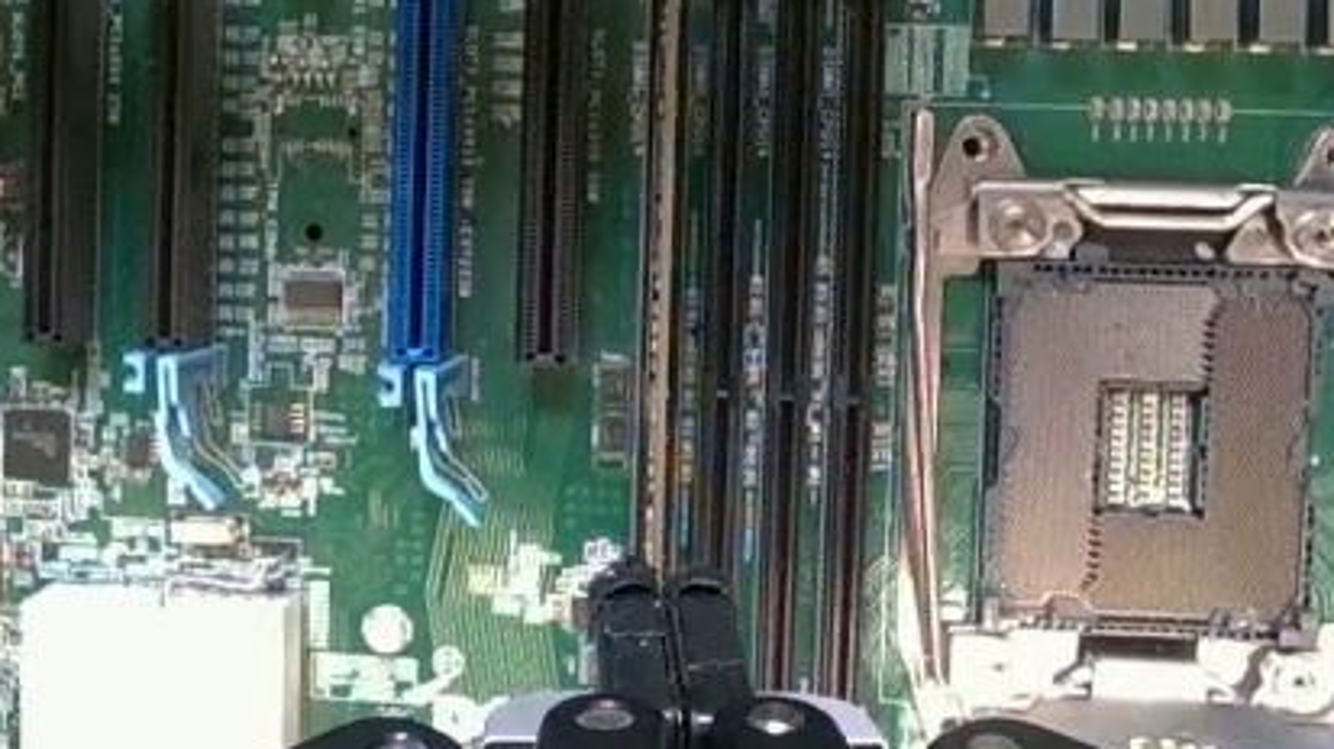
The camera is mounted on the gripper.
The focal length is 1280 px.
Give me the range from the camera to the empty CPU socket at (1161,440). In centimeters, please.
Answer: Around 19.9 cm
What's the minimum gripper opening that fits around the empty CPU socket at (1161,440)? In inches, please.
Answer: Around 1.9 in
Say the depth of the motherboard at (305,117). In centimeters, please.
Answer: Around 21.1 cm
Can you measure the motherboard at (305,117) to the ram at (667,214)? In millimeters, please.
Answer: Around 62 mm
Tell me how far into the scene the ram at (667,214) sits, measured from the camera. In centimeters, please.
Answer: Around 20.2 cm
